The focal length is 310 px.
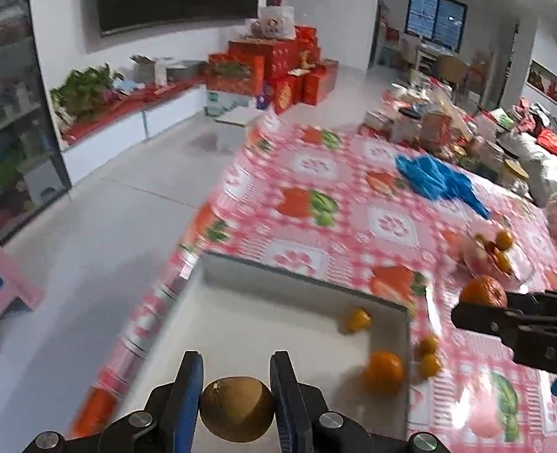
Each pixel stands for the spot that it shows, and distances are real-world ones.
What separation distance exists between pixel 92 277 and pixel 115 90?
1.18 metres

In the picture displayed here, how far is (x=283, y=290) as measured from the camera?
0.993 feet

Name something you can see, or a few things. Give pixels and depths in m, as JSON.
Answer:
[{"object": "white tray", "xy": [284, 288], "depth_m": 0.302}, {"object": "small orange", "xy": [357, 322], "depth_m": 0.285}, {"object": "brown kiwi", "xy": [236, 408], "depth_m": 0.089}]

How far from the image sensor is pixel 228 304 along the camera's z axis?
0.969 ft

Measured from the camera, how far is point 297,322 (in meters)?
0.29

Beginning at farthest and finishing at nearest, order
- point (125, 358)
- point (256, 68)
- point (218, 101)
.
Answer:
point (218, 101)
point (256, 68)
point (125, 358)

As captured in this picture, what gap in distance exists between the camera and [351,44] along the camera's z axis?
13.202 feet

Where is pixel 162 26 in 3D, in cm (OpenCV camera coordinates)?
(-72.0, -143.0, 173.5)

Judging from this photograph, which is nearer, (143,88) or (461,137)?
(461,137)

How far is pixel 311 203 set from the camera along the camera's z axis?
17.72 inches

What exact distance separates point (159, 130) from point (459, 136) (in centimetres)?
158.3

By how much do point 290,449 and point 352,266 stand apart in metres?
0.31

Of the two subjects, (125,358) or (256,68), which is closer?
(125,358)

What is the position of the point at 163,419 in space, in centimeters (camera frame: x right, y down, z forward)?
(-3.1, 5.2, 6.9)

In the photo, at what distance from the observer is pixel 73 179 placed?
4.177 ft

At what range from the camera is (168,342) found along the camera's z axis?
242mm

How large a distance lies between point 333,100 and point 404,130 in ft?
6.21

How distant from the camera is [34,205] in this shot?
43.19 inches
